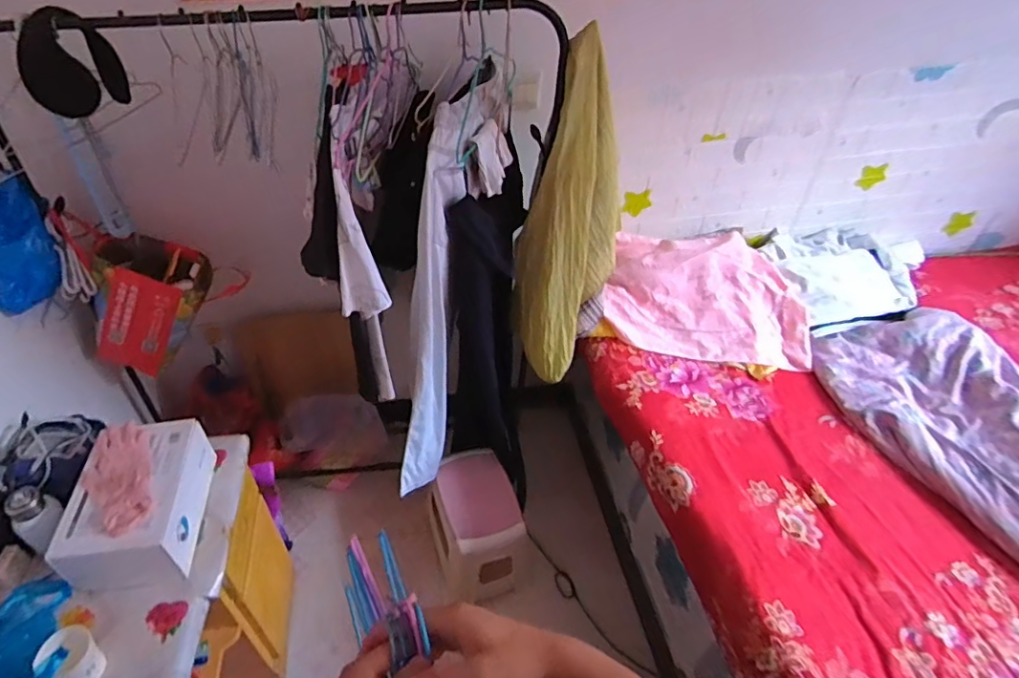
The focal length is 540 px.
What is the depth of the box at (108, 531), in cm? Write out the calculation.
Opposite edges: (197, 422), (62, 578)
Actual size ≈ 37.6 cm
Size in pixels = √((197 - 62)² + (578 - 422)²) = 206 px
Depth = focal length × actual size / size in pixels = 540 × 37.6 / 206 = 98.6 cm
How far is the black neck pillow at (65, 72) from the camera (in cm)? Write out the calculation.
Opposite edges: (16, 63), (123, 63)
Actual size ≈ 18.8 cm
Size in pixels = 123 - 16 = 107 px
Depth = focal length × actual size / size in pixels = 540 × 18.8 / 107 = 94.9 cm
